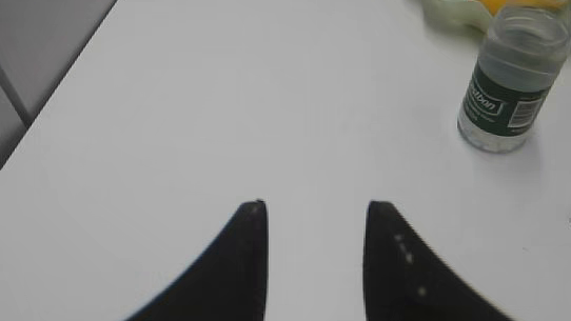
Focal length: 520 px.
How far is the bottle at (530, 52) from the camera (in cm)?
36.4
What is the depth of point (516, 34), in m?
0.364
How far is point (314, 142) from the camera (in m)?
0.447
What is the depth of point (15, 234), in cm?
38.7
